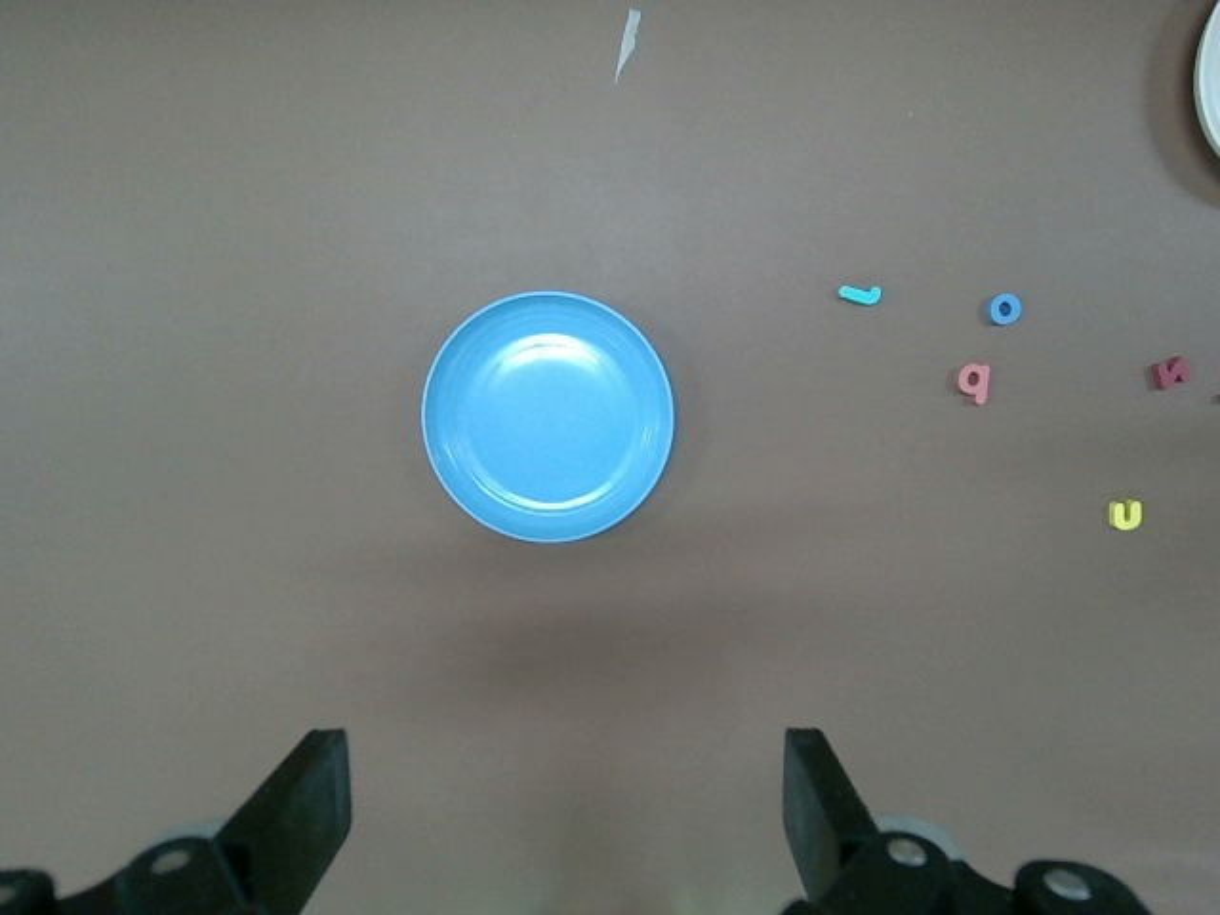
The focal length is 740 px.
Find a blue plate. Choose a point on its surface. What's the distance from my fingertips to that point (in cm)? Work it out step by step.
Where the fingertips would meet: at (569, 745), depth: about 16.4 cm
Blue plate: at (548, 418), depth: about 59.8 cm
Ahead = object depth - fingertip depth = 59.8 - 16.4 = 43.4 cm
Right of the fingertips: about -4.4 cm
Down from the fingertips: about -10.1 cm
Total distance = sqrt(ahead^2 + right^2 + down^2) = sqrt(43.4^2 + (-4.4)^2 + (-10.1)^2) = 44.8 cm
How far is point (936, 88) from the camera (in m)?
0.574
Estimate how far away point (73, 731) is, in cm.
63.3
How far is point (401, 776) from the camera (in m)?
0.647
